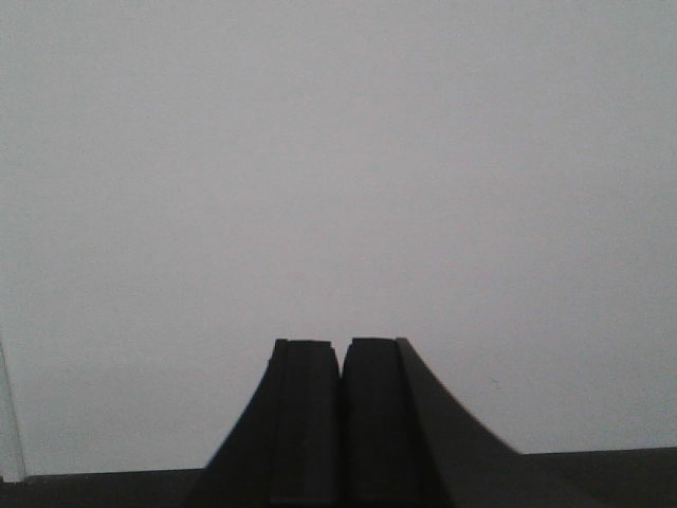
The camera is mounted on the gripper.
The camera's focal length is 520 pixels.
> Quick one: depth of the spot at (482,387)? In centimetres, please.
It's roughly 73.2 cm from the lens.
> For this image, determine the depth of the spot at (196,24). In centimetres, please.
Around 64.3 cm.
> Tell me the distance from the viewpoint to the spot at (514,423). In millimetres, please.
Roughly 742 mm from the viewpoint.
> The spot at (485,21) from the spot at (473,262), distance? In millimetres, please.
They're about 302 mm apart.
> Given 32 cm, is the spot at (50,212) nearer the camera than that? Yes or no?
No
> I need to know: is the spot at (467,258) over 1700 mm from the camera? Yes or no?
No
